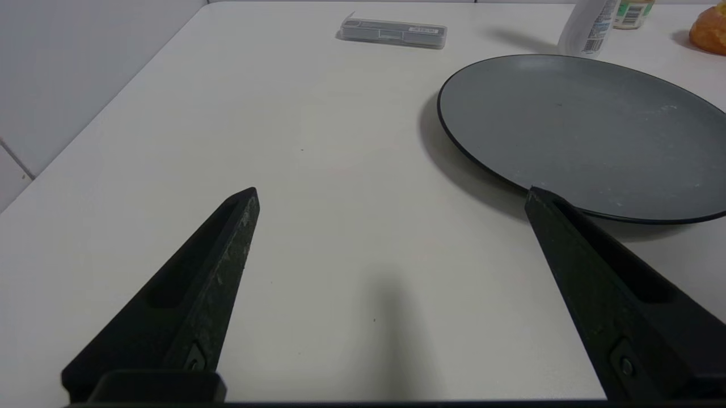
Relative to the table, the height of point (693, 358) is 118 mm.
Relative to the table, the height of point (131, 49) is 23 mm.
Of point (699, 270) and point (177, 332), point (699, 270) is lower.
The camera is 183 mm above the table.
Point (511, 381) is 0 mm above the table.
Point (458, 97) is 18 mm above the table.
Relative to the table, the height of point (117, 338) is 118 mm.
